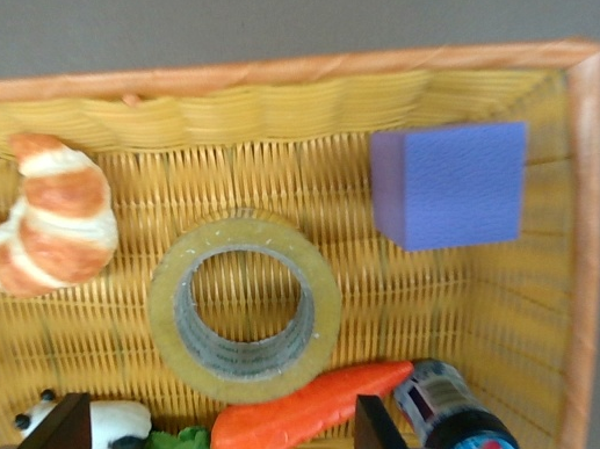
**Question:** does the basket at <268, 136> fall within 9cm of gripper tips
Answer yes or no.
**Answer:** no

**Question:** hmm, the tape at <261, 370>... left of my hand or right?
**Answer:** Going by the photo, right.

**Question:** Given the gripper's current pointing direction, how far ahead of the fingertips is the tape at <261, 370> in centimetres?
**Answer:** Estimated 10.9cm.

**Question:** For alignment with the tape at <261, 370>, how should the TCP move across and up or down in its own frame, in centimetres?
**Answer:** To line the gripper up with the tape at <261, 370> in its own frame, it should move 1.7cm to the right and 2.0cm down.

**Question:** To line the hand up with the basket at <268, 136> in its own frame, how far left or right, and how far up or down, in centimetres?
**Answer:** It's 2.1cm to the right and 12.2cm up in the gripper's frame.

